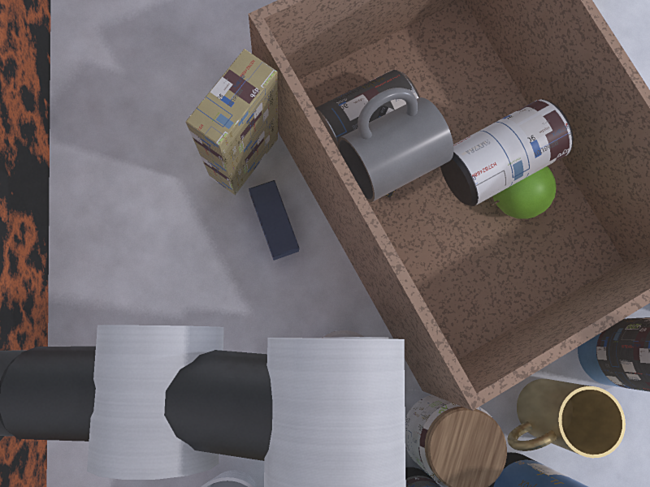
Input: Which of the two, the mug at 396,144 or the block at 274,220, is further from the camera?
Output: The block
Input: How much distance separates the camera from point 471,210?
Output: ~68.1 centimetres
Input: Quick one: depth of the box at 237,121?
Output: ~49.4 centimetres
Input: what is distance between the box at 237,121 and the block at 274,220
Output: ~16.2 centimetres
Input: What distance is the jar at 455,443 from the camera at?
Output: ~54.0 centimetres
